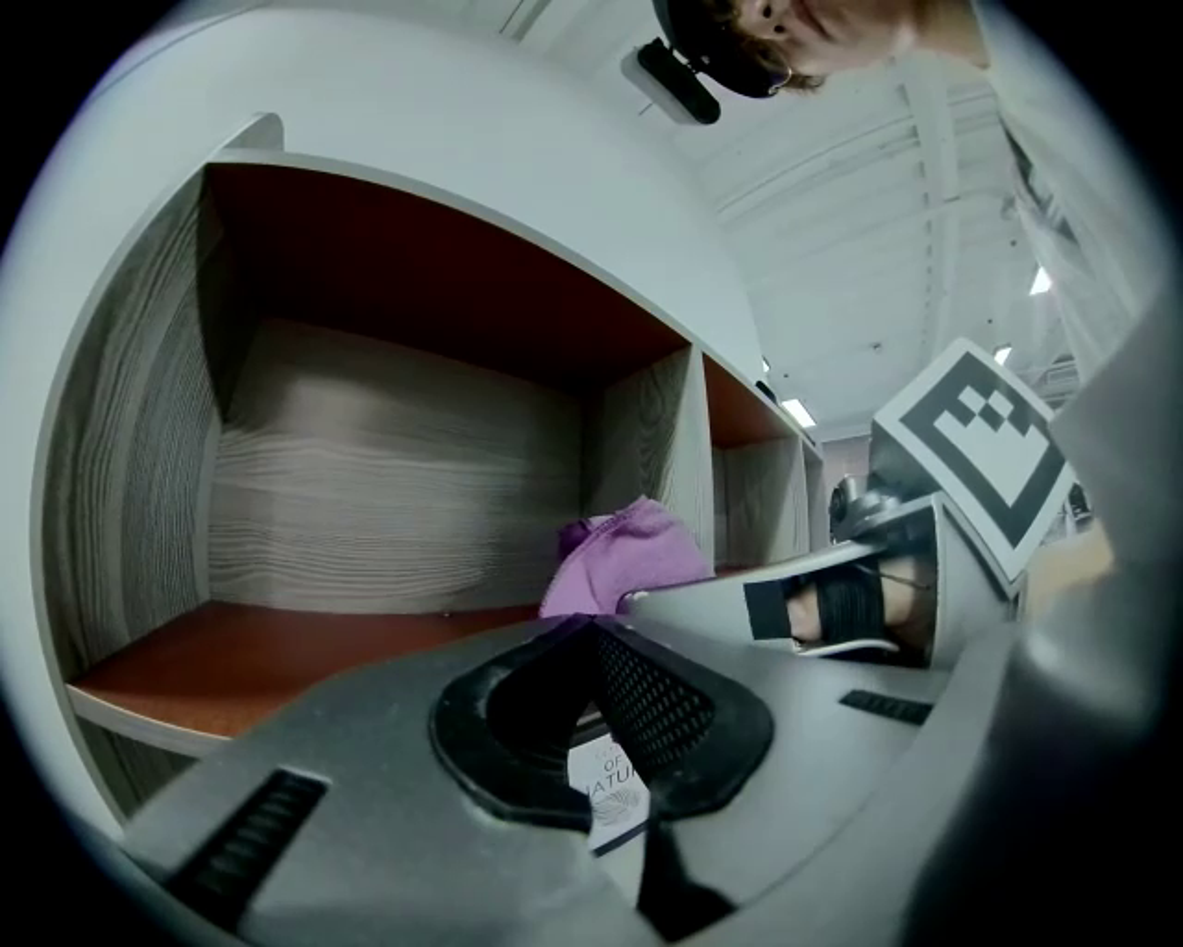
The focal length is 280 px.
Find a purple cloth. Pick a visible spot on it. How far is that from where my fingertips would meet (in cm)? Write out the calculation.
Where the fingertips would meet: pixel (609, 603), depth ~ 11.0 cm
Purple cloth: pixel (638, 548), depth ~ 13.9 cm
Ahead = object depth - fingertip depth = 13.9 - 11.0 = 2.9 cm
Right of the fingertips ~ 1.7 cm
Down from the fingertips ~ -1.6 cm
Distance = sqrt(ahead**2 + right**2 + down**2) = sqrt(2.9**2 + 1.7**2 + (-1.6)**2) = 3.7 cm
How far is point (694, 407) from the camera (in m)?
0.18
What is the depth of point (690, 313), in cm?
47.8
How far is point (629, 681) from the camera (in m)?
0.07
